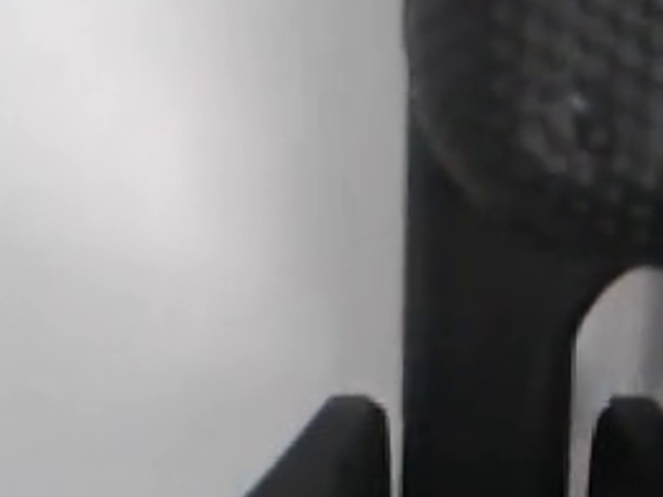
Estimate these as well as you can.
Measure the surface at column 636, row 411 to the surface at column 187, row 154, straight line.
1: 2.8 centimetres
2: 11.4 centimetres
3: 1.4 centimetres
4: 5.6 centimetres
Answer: 4
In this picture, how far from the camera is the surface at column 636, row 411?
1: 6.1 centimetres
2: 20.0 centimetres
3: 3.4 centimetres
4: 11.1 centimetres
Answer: 4
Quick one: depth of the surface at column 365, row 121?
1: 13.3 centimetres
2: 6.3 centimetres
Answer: 1
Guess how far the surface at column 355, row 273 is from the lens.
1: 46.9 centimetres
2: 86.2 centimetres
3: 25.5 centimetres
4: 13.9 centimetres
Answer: 4
